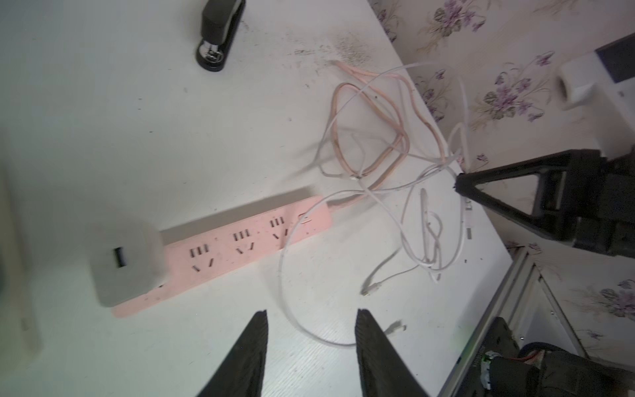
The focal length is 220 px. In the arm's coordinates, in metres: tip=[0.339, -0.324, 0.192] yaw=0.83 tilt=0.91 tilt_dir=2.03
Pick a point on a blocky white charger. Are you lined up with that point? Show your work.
Blocky white charger: at (125, 261)
Spot straight below the gripper: (246, 298)
Offset right in the picture ≈ -0.095 m
Offset up in the picture ≈ 0.028 m
Picture right, in the arm's axes = (cos(yaw), sin(yaw)) = (cos(0.83), sin(0.83)) = (0.675, 0.738)
Picture up, in the arm's axes = (-sin(yaw), cos(yaw)) = (-0.738, 0.675)
Move = offset right × picture right + offset up × picture up = -0.095 × (0.675, 0.738) + 0.028 × (-0.738, 0.675) = (-0.085, -0.051) m
New position = tip + move = (0.339, -0.324) + (-0.085, -0.051) = (0.254, -0.375) m
Distance to move = √((-0.085)² + (-0.051)²) = 0.099 m
Lined up (within 0.02 m)? 0.099 ≥ 0.02, so no
